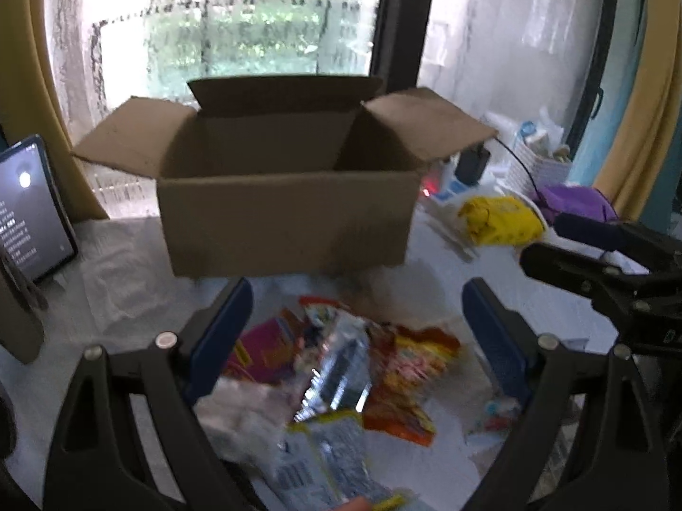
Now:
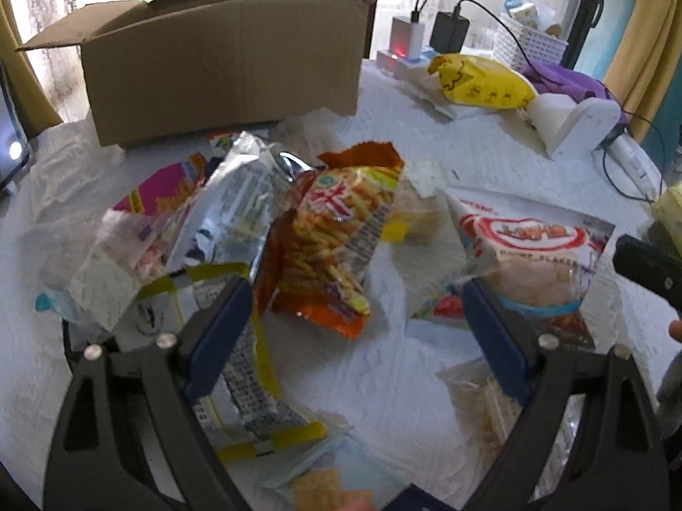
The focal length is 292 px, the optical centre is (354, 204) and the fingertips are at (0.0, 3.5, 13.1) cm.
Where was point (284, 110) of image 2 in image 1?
[348, 266]
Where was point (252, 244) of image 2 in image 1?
[358, 396]
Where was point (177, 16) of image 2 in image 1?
[259, 183]
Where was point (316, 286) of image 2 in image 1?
[398, 416]
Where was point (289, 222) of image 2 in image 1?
[381, 379]
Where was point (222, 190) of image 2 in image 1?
[334, 361]
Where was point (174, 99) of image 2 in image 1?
[254, 253]
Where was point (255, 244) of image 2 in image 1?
[360, 395]
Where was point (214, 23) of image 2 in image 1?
[294, 193]
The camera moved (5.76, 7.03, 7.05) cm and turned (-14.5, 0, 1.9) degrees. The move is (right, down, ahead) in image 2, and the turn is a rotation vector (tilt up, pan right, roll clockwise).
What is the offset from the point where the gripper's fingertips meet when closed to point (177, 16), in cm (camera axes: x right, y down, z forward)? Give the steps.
Same point in image 1: (259, 183)
Lens distortion: too large to triangulate
Depth by eye ≈ 16.1 cm
Right of the camera ≈ -13.8 cm
Down from the camera ≈ -14.7 cm
Offset = (right, down, depth) − fingertips = (-13.8, -14.7, 16.1) − (0.0, 3.5, 13.1) = (-13.8, -18.2, 3.0) cm
Would the fingertips close on that exact spot? no
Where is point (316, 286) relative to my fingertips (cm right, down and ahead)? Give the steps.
Same point in image 1: (398, 416)
Lens distortion: too large to triangulate
Depth by eye ≈ 13.7 cm
Right of the camera ≈ -1.8 cm
Down from the camera ≈ 4.0 cm
Offset = (right, down, depth) − fingertips = (-1.8, 4.0, 13.7) − (0.0, 3.5, 13.1) = (-1.8, 0.5, 0.6) cm
Would the fingertips close on that exact spot? maybe
